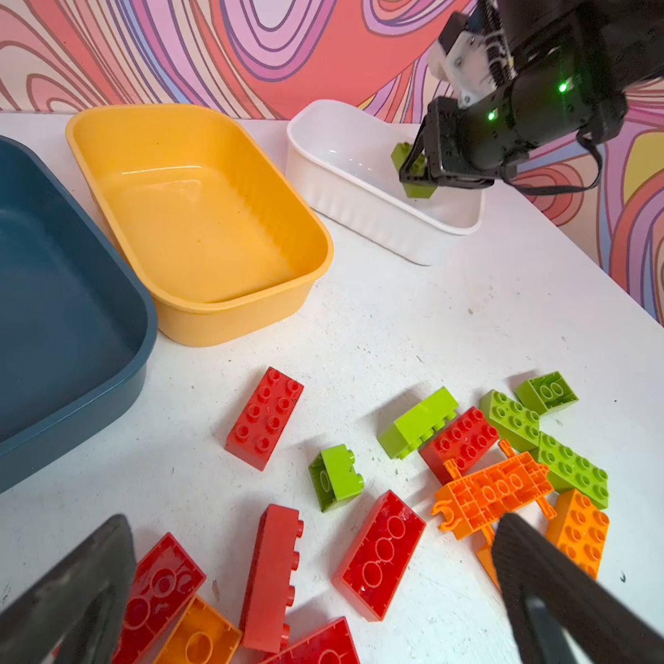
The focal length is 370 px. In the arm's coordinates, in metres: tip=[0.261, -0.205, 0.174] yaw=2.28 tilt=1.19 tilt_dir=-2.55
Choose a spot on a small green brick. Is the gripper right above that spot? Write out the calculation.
Small green brick: at (429, 416)
Going straight down, the gripper lands at: (227, 613)
Error right in the image ~ 0.138 m
Error up in the image ~ 0.118 m
Image right, in the arm's axes = (cos(yaw), sin(yaw)) = (cos(2.28), sin(2.28)) = (-0.651, 0.759)
Image up, in the arm's axes = (-sin(yaw), cos(yaw)) = (-0.759, -0.651)
Move = error right * image right + error up * image up = 0.138 * (-0.651, 0.759) + 0.118 * (-0.759, -0.651) = (-0.179, 0.028) m
New position = tip + move = (0.261, -0.205) + (-0.179, 0.028) = (0.082, -0.177) m
Length of the move = sqrt((-0.179)**2 + 0.028**2) = 0.181 m
Lined up (within 0.02 m)? 0.181 >= 0.02, so no
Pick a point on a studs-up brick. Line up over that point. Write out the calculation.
Studs-up brick: at (256, 432)
Going straight down, the gripper lands at: (227, 613)
Error right in the image ~ 0.004 m
Error up in the image ~ 0.094 m
Image right, in the arm's axes = (cos(yaw), sin(yaw)) = (cos(2.28), sin(2.28)) = (-0.651, 0.759)
Image up, in the arm's axes = (-sin(yaw), cos(yaw)) = (-0.759, -0.651)
Move = error right * image right + error up * image up = 0.004 * (-0.651, 0.759) + 0.094 * (-0.759, -0.651) = (-0.074, -0.058) m
New position = tip + move = (0.261, -0.205) + (-0.074, -0.058) = (0.187, -0.263) m
Length of the move = sqrt((-0.074)**2 + (-0.058)**2) = 0.094 m
Lined up before the move (within 0.02 m)? 0.094 >= 0.02, so no
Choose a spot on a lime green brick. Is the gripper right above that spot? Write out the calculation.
Lime green brick: at (511, 418)
Going straight down, the gripper lands at: (227, 613)
Error right in the image ~ 0.227 m
Error up in the image ~ 0.133 m
Image right, in the arm's axes = (cos(yaw), sin(yaw)) = (cos(2.28), sin(2.28)) = (-0.651, 0.759)
Image up, in the arm's axes = (-sin(yaw), cos(yaw)) = (-0.759, -0.651)
Move = error right * image right + error up * image up = 0.227 * (-0.651, 0.759) + 0.133 * (-0.759, -0.651) = (-0.249, 0.086) m
New position = tip + move = (0.261, -0.205) + (-0.249, 0.086) = (0.012, -0.119) m
Length of the move = sqrt((-0.249)**2 + 0.086**2) = 0.263 m
Lined up (within 0.02 m)? 0.263 >= 0.02, so no
